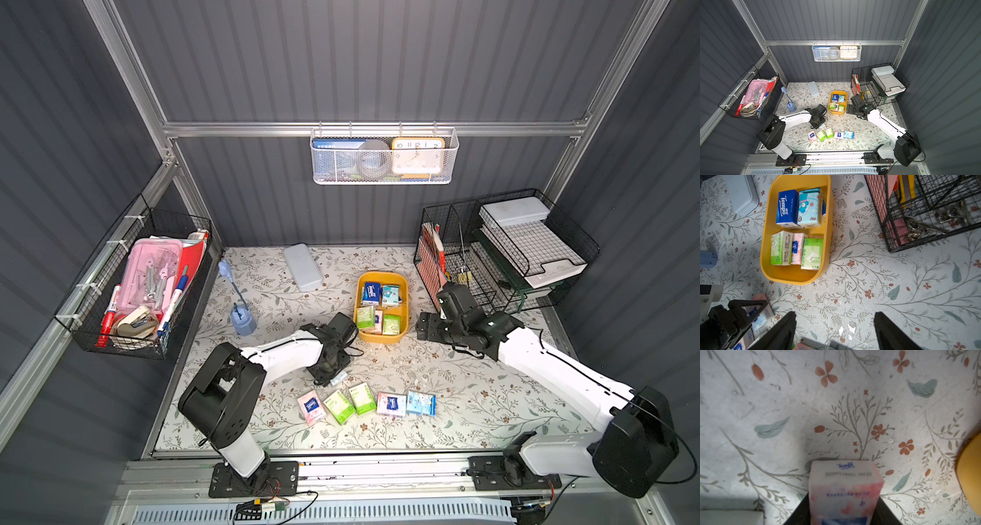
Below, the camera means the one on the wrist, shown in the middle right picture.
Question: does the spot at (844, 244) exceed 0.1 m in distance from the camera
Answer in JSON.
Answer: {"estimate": true}

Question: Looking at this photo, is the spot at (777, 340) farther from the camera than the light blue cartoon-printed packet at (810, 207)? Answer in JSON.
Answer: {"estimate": false}

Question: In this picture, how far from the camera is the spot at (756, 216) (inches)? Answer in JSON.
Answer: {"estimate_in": 13.7}

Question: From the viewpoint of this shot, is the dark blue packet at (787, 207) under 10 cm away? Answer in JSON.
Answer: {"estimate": false}

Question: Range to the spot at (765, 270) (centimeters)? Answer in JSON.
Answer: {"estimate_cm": 22.9}

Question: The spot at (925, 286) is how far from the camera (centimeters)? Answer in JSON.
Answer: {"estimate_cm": 19.8}

